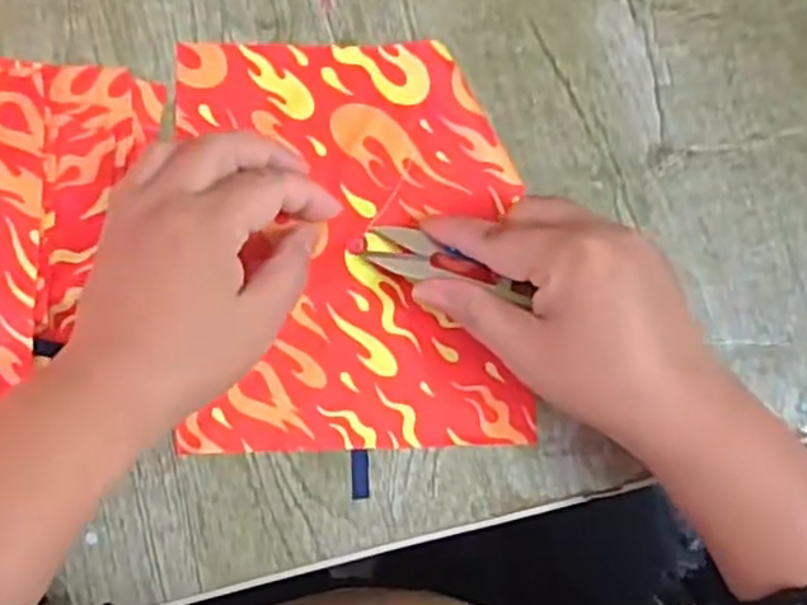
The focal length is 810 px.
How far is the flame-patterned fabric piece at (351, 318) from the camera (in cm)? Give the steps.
Endpoints: (353, 46), (353, 450)
Real size ≈ 17.6 cm
Size in pixels = 450 - 46 = 404 px
Depth = focal length · real size / size in pixels = 810 · 17.6 / 404 = 35.3 cm
